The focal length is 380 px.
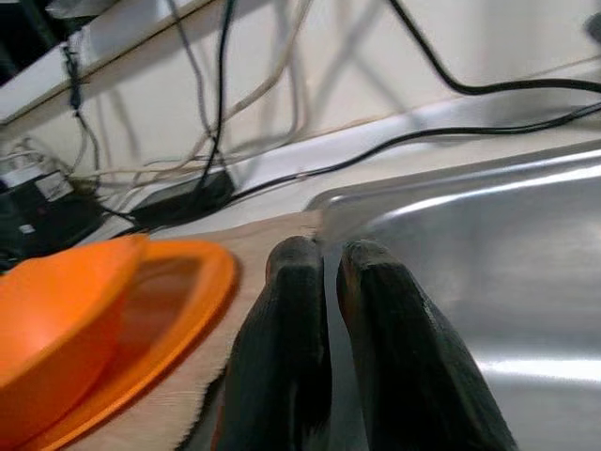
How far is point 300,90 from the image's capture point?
39.1 centimetres

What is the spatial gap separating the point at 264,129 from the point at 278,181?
0.07 metres

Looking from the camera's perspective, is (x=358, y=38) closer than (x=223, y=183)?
Yes

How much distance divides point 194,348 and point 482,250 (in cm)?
21.7

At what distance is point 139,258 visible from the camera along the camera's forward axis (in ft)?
0.72

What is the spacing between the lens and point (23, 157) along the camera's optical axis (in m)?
0.62

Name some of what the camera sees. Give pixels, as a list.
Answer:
- orange bowl (56, 329)

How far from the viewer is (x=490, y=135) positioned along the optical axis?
1.056 ft

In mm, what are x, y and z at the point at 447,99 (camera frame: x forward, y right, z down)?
(344, 135, -112)

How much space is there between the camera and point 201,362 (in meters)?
0.20

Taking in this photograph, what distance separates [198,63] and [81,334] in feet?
1.06

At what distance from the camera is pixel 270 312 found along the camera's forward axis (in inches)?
2.63

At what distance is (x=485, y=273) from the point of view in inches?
11.58

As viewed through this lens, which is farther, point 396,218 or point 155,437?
point 396,218

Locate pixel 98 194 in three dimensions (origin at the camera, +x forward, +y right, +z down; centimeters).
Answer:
(59.6, -32.0, -4.2)

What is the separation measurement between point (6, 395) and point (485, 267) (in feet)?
0.99

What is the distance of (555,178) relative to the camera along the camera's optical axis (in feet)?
0.82

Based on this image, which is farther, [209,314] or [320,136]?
[320,136]
